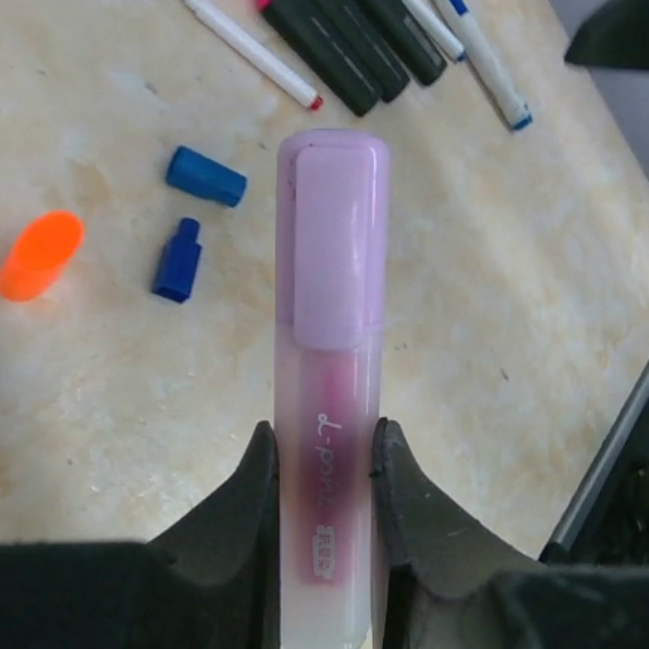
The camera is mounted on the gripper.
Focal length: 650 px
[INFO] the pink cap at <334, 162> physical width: 0.9 inches.
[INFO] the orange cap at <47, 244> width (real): 0.6 inches.
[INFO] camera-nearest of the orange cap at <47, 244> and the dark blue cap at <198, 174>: The orange cap.
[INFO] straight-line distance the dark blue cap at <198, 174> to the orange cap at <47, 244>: 3.2 inches.
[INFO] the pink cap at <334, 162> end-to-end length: 1.8 inches.
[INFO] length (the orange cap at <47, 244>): 1.5 inches.
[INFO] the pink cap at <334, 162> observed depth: 5.1 inches.
